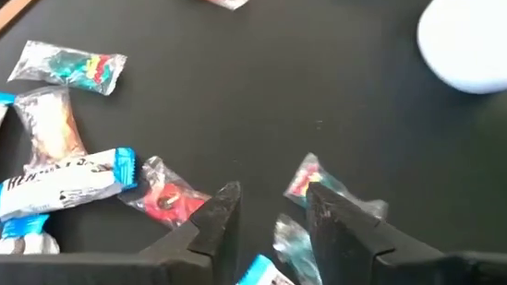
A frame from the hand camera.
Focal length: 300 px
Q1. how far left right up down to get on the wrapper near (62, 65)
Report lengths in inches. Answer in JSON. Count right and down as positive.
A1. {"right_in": -6.1, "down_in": -1.4}

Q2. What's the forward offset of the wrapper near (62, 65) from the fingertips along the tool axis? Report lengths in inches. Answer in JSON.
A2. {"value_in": 5.4}

